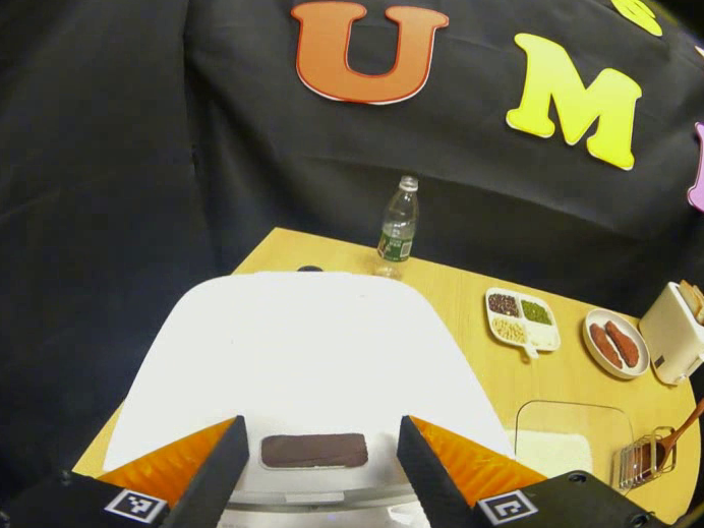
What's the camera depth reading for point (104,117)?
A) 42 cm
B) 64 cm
A) 42 cm
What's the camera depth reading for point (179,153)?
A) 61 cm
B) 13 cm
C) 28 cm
A) 61 cm
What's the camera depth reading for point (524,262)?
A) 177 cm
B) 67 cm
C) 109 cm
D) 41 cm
B) 67 cm
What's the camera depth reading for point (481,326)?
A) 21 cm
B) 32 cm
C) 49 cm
C) 49 cm
